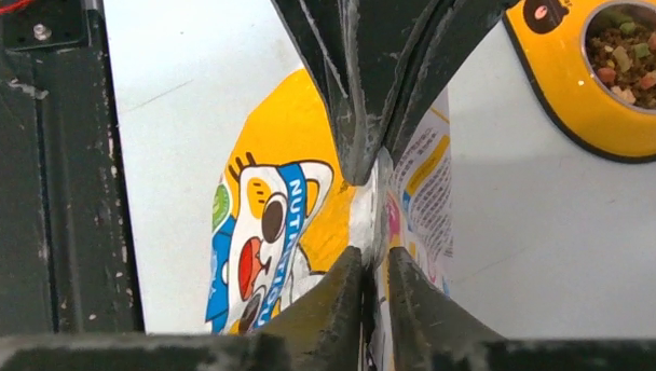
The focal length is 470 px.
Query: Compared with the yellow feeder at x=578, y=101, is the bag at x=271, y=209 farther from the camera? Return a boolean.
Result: false
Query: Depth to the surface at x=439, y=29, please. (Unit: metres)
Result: The depth is 0.100 m.
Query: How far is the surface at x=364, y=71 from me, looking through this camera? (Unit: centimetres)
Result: Around 10.9 cm.
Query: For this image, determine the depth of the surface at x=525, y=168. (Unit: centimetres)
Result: Depth: 46.4 cm.
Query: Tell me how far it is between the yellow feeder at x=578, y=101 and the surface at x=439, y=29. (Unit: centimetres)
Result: It's about 43.4 cm.
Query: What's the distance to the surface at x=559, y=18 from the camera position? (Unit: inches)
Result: Estimated at 18.6 in.
